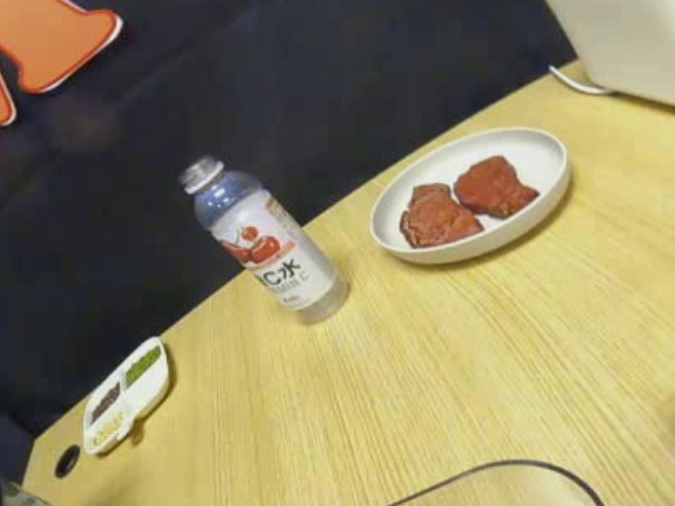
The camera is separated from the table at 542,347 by 0.320 meters.
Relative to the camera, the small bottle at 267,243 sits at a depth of 0.447 meters.
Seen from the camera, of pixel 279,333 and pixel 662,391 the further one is pixel 279,333.
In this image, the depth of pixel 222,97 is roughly 0.648 meters.
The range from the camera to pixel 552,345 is 0.316 meters.
